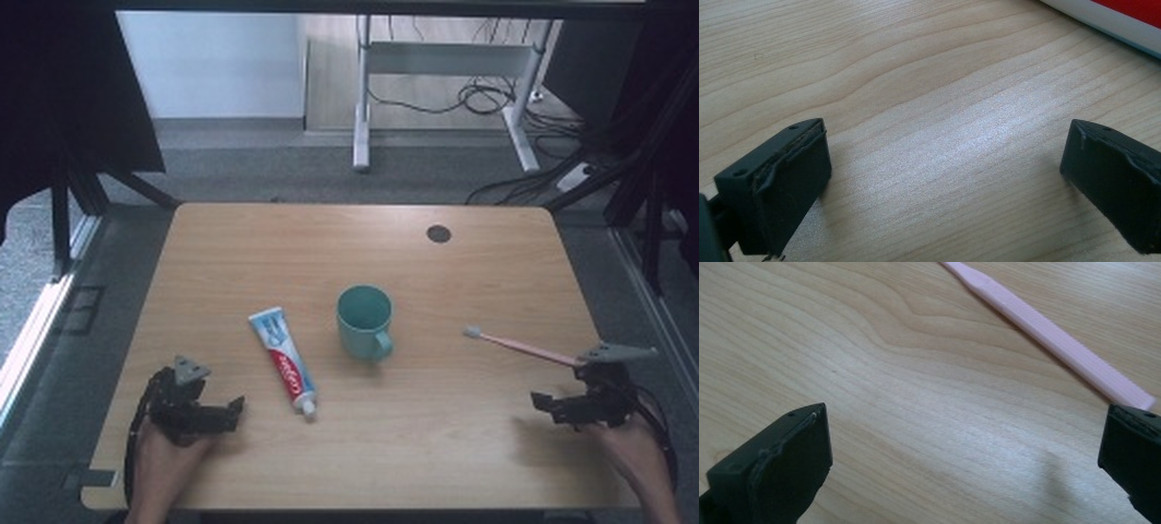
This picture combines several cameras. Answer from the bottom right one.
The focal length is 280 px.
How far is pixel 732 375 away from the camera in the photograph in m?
0.162

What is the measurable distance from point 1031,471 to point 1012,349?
0.210 ft

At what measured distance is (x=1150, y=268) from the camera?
0.157 metres

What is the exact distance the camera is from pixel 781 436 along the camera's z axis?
0.217 ft

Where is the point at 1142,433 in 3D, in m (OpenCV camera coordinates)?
(0.055, 0.010, 0.068)

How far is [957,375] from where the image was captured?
5.65 inches

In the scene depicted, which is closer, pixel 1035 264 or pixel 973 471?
pixel 973 471

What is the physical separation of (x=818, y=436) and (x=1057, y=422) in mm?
103

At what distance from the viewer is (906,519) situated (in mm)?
118

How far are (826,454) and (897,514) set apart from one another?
0.173ft

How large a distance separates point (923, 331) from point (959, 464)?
7.7cm

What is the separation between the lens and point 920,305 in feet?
0.544

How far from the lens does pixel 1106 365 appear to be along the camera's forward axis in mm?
129

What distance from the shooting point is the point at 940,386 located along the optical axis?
14.2 centimetres

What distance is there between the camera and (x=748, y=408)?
15.2cm

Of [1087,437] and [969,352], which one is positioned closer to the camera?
[1087,437]

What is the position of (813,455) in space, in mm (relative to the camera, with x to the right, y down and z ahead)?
(-32, 17, 76)

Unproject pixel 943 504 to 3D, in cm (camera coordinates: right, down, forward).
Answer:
(0.6, 4.8, 11.9)

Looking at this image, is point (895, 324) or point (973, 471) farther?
point (895, 324)

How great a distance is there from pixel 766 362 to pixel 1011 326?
0.467 feet

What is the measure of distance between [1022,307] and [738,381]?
165mm

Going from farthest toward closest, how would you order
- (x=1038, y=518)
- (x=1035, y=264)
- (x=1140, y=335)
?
(x=1035, y=264) > (x=1140, y=335) > (x=1038, y=518)

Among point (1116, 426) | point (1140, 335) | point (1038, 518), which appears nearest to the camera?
point (1116, 426)
